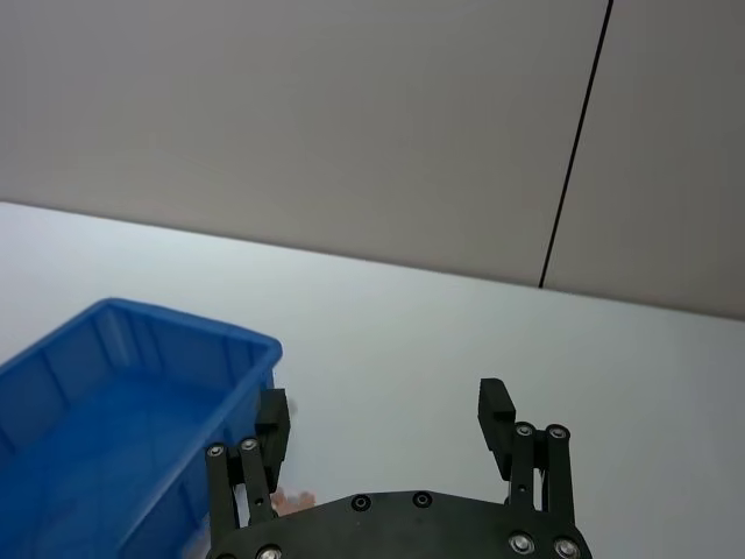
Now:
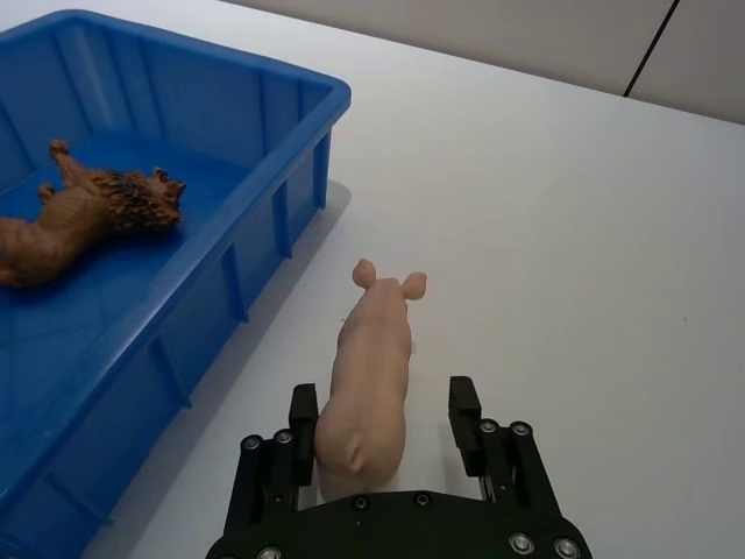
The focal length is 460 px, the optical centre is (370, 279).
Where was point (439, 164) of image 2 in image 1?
[372, 372]
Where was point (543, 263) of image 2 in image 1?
[443, 458]
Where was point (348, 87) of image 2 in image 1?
[280, 346]
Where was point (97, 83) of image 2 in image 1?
[120, 339]
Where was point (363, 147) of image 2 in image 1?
[315, 361]
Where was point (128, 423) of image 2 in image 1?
out of view
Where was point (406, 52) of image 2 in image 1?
[361, 268]
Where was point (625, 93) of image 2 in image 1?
[540, 283]
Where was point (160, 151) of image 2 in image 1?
[160, 383]
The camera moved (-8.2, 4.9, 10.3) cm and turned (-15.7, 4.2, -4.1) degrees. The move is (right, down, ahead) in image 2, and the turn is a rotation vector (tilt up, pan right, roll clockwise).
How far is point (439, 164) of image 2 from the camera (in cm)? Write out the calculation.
Match in image 1: (372, 372)
Lens distortion: small
Without the rotation = (372, 372) rotated by (15.7, -4.2, 4.1) degrees = (336, 243)
Shift in x = 336 - 439 = -103 px
Pixels from centre = 336 - 370 = -34 px
Depth = (focal length * move right - pixels from centre * move ahead) / shift = (460 * (-8.2) - (-34) * 10.3) / (-103) = (-3772 - (-350.2)) / (-103) = -3421.8 / (-103) = 33.2 cm
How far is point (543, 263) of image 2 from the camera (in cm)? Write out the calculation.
Match in image 1: (443, 458)
Lens distortion: small
Without the rotation = (443, 458) rotated by (15.7, -4.2, 4.1) degrees = (397, 326)
Shift in x = 397 - 543 = -146 px
Pixels from centre = 397 - 370 = 27 px
Depth = (focal length * move right - pixels from centre * move ahead) / shift = (460 * (-8.2) - 27 * 10.3) / (-146) = (-3772 - 278.1) / (-146) = -4050.1 / (-146) = 27.7 cm
